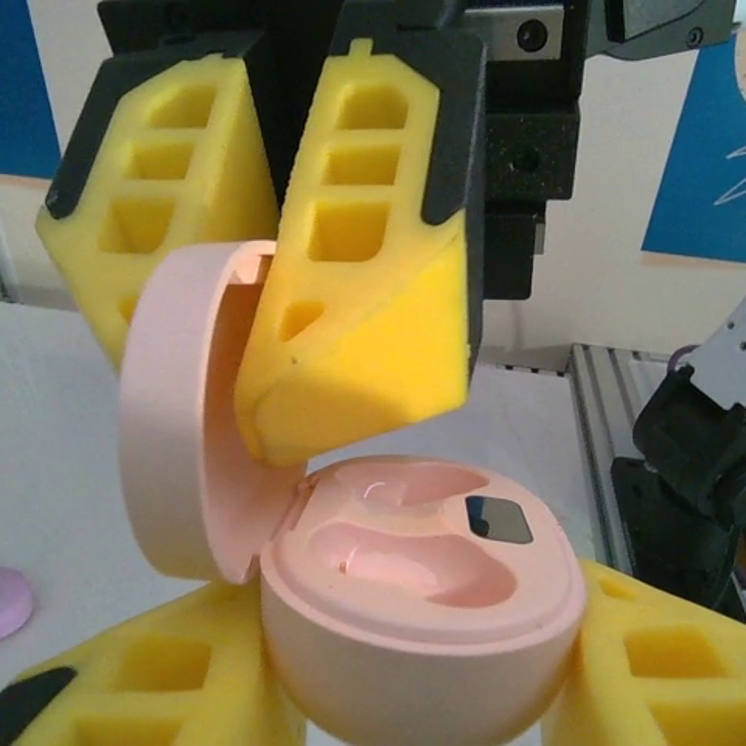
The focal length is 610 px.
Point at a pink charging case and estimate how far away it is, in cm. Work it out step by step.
Position in the image: (425, 591)
Edge pixels: (131, 326), (536, 716)
Size in pixels = sqrt((536 - 131)^2 + (716 - 326)^2) = 562 px
Real size: about 6.1 cm
Depth = focal length * real size / size in pixels = 610 * 6.1 / 562 = 6.6 cm
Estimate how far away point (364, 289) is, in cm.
7.4
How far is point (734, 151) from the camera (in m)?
0.60
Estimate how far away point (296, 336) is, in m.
0.07
